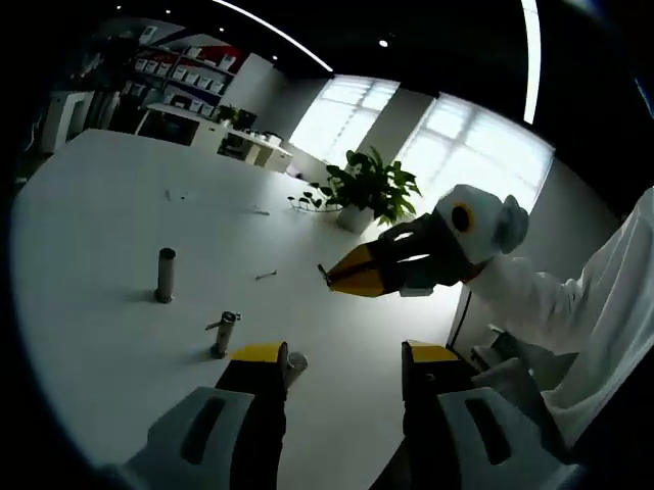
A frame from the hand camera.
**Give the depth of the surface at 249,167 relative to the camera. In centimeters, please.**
About 93.8 cm.

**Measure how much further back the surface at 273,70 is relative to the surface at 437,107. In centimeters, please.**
About 153.7 cm.

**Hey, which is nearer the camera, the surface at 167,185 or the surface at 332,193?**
The surface at 167,185.

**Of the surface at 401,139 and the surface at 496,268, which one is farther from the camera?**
The surface at 401,139.

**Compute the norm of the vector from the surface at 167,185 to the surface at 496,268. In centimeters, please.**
About 64.4 cm.

